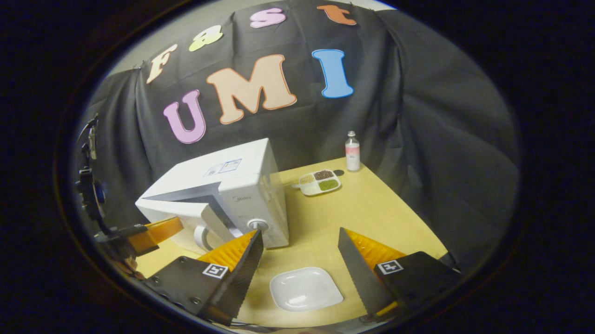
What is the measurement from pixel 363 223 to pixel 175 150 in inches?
40.38

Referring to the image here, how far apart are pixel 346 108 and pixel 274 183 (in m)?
0.531

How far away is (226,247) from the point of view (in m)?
0.099

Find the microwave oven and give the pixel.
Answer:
[232, 185]

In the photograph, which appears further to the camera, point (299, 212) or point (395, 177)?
point (395, 177)

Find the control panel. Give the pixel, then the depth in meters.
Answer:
(256, 208), 0.263 meters

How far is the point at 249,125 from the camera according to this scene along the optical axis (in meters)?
0.620

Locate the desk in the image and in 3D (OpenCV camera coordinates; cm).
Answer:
[372,208], at (23.5, 13.4, 40.8)

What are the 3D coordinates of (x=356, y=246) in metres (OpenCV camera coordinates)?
(0.048, 0.069, 0.098)

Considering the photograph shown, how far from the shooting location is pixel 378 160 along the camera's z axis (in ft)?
2.538

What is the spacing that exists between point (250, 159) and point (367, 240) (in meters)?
0.299

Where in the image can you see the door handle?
(202, 236)

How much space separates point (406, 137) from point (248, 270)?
92.3 cm

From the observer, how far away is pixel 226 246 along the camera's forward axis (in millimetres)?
100

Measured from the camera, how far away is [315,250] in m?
0.329

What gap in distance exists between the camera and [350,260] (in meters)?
0.096

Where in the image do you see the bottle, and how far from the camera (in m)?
(352,151), 0.562 m

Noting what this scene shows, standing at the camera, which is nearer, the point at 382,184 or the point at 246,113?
the point at 382,184

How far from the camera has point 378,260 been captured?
7.5 centimetres

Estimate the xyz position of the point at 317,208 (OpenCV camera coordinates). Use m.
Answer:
(0.065, 0.142, 0.474)

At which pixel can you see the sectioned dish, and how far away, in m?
(320, 182), 0.595 m

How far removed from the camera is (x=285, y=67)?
0.483 m

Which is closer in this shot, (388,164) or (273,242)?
(273,242)
